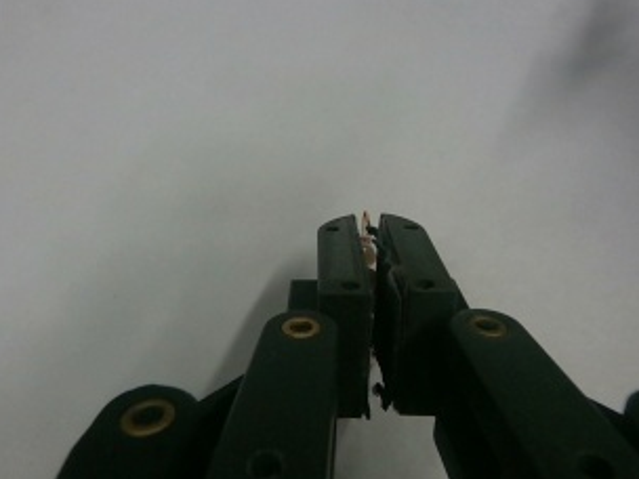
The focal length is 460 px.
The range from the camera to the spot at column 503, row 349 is 67 mm.
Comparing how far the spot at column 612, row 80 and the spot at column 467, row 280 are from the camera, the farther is the spot at column 612, row 80.
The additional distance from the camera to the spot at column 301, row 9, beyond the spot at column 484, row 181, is 37 mm.
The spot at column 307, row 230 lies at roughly 127 mm from the camera.
